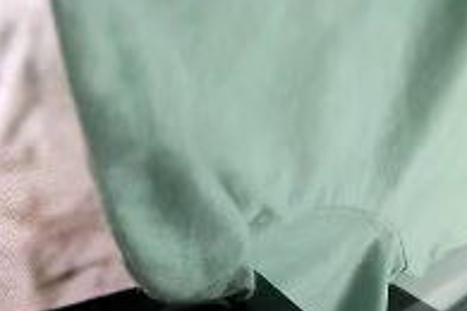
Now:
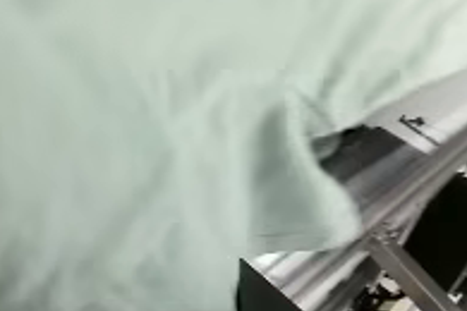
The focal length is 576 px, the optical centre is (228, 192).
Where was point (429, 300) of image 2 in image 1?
out of view
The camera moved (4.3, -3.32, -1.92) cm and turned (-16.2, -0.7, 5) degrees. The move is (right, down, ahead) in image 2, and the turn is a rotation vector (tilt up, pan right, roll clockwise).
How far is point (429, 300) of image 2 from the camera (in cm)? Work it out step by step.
In image 1: out of view, so can't triangulate
Depth: about 44.6 cm
